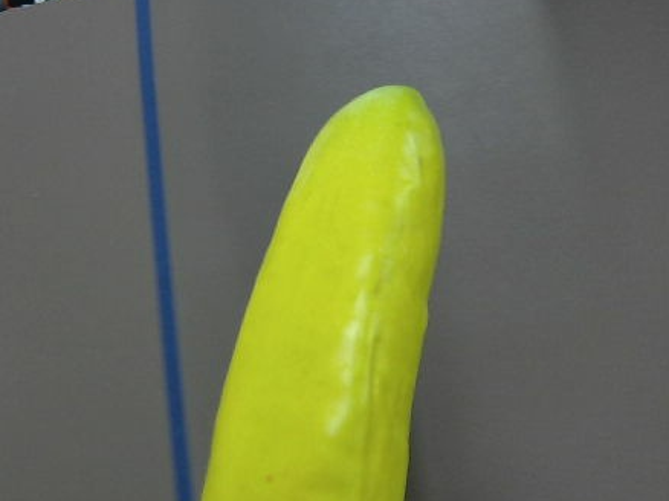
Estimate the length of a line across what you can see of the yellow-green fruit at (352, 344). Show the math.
Actual span ≈ 3.9 cm
Edges: (240, 330), (419, 353)
Apparent span = √((419 − 240)² + (353 − 330)²) = 180 px
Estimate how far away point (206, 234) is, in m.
0.42
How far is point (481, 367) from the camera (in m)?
0.37
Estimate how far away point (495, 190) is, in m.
0.38
